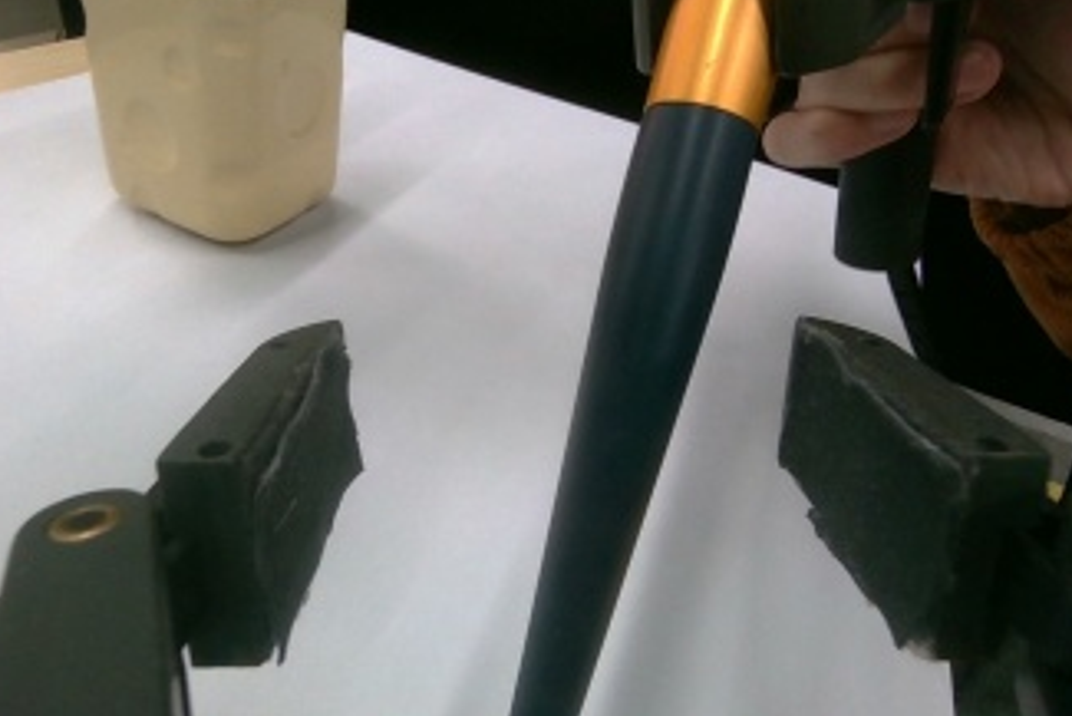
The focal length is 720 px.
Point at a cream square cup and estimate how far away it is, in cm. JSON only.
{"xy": [212, 57], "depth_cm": 25.9}
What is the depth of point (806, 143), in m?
0.193
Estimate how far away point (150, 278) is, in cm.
28.7
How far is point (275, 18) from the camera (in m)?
0.265
